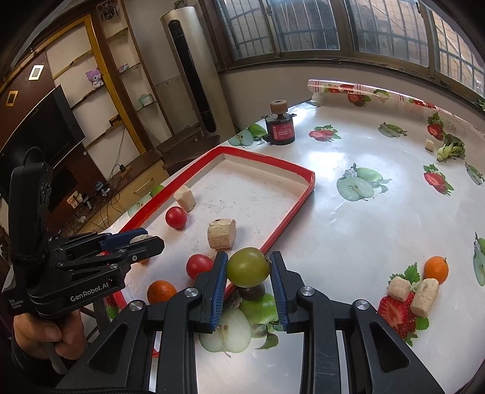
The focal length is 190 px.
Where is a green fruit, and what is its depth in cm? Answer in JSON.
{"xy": [248, 267], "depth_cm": 10.5}
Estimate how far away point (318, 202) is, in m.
0.24
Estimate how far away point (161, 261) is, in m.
0.23
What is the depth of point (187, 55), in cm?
123.9
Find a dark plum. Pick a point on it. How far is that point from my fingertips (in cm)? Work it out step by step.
Where the fingertips would meet: pixel (249, 260), depth ≈ 12.9 cm
Dark plum: pixel (252, 292), depth ≈ 15.9 cm
Forward = object depth - fingertip depth = 15.9 - 12.9 = 3.0 cm
Right of the fingertips ≈ 0.3 cm
Down from the fingertips ≈ 4.1 cm
Distance = √(forward² + right² + down²) = √(3.0² + 0.3² + 4.1²) = 5.1 cm
